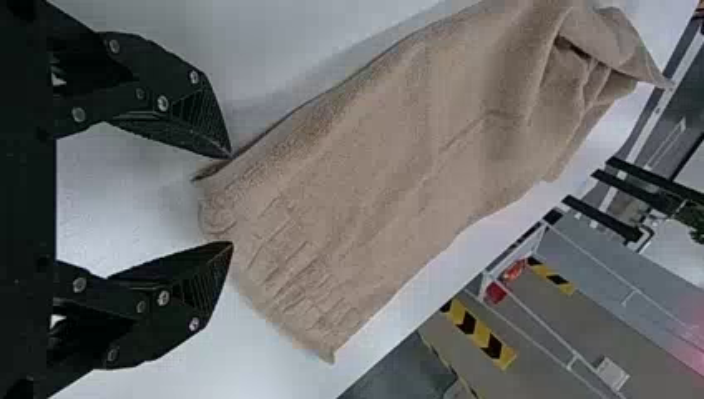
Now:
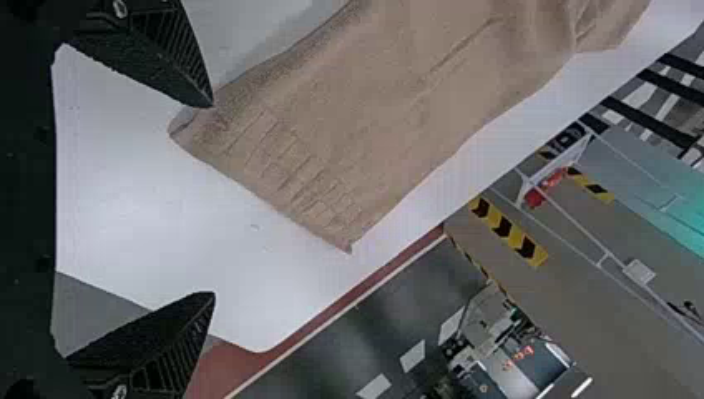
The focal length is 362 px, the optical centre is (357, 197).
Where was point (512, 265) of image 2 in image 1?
[480, 366]
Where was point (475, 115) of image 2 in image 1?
[384, 264]
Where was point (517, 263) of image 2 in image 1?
[485, 364]
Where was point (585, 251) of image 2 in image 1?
[553, 352]
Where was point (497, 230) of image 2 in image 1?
[461, 326]
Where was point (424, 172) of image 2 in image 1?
[324, 335]
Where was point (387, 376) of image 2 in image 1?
out of view
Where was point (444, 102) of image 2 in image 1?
[334, 259]
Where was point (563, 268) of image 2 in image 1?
[533, 370]
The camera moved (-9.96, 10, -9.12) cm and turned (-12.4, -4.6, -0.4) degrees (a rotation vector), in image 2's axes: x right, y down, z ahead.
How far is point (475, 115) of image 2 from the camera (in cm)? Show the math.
Match in image 1: (384, 264)
Lens distortion: small
Corrected for the turn = (384, 264) rotated by (12.4, 4.6, 0.4) degrees = (413, 185)
Parallax in y = 185 - 115 = 70 px
Pixels from centre = 185 - 197 = -12 px
Depth = (focal length * move down - pixels from centre * move ahead) / parallax = (362 * 10 - (-12) * (-9.12)) / 70 = (3620 - 109.44) / 70 = 3510.56 / 70 = 50.2 cm
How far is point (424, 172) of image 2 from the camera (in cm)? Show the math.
Match in image 1: (324, 335)
Lens distortion: small
Corrected for the turn = (324, 335) rotated by (12.4, 4.6, 0.4) degrees = (354, 250)
Parallax in y = 250 - 172 = 78 px
Pixels from centre = 250 - 197 = 53 px
Depth = (focal length * move down - pixels from centre * move ahead) / parallax = (362 * 10 - 53 * (-9.12)) / 78 = (3620 - (-483.36)) / 78 = 4103.36 / 78 = 52.6 cm
